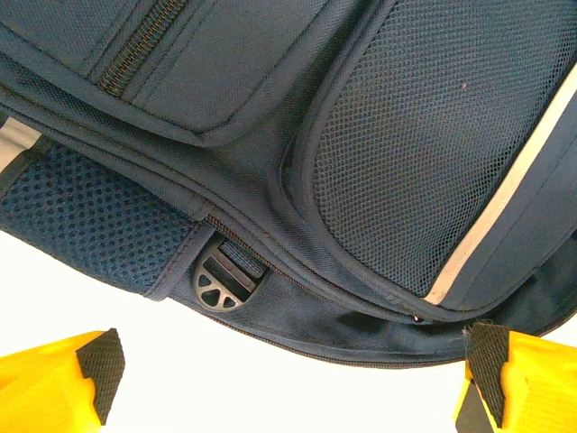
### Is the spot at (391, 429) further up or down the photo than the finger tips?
down

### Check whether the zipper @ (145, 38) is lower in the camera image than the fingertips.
no

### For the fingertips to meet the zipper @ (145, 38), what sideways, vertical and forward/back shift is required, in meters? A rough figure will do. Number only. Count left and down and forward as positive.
0.04, -0.07, 0.05

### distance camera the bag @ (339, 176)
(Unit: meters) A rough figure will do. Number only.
0.14

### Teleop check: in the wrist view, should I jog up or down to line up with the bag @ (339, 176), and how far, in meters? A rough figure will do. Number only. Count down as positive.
-0.03

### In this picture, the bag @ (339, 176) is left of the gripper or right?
right

